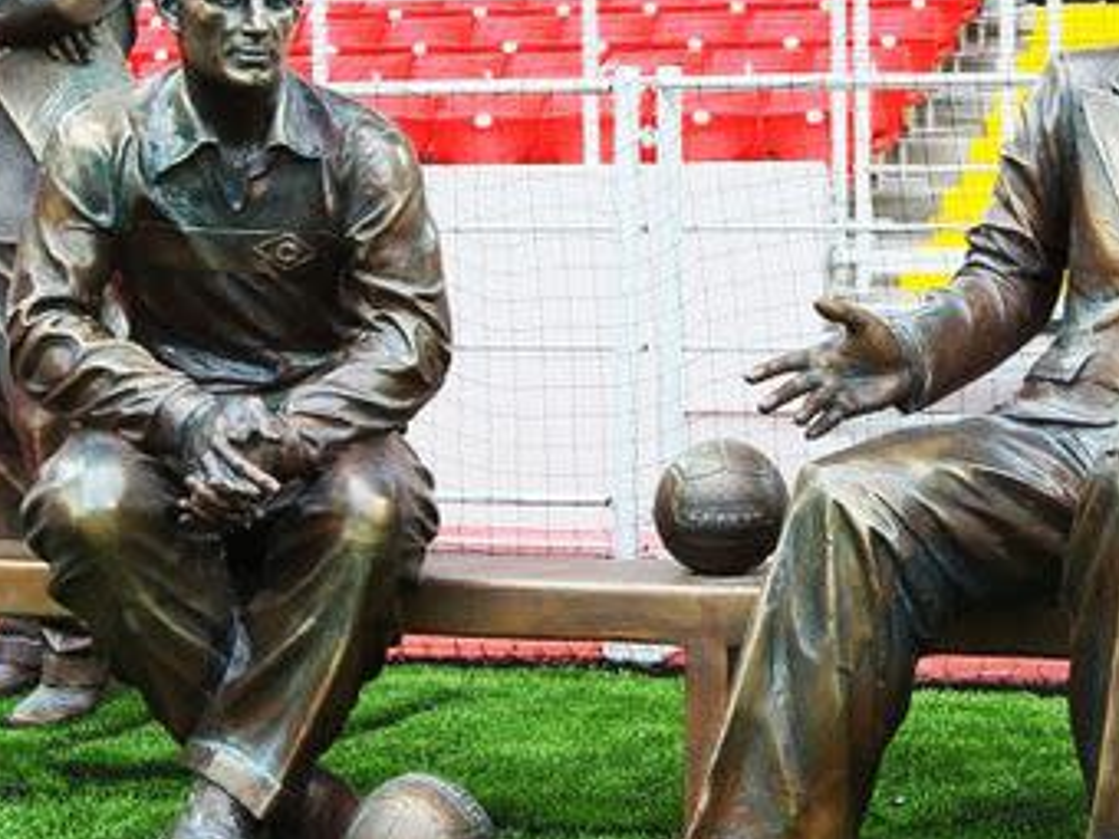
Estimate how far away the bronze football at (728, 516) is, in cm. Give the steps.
Opposite edges: (650, 508), (787, 508)
Actual span ≈ 24.2 cm
Apparent span = 787 − 650 = 137 px
Focal length ≈ 2410 px
Depth = focal length × actual span / apparent span = 2410 × 24.2 / 137 = 425.7 cm
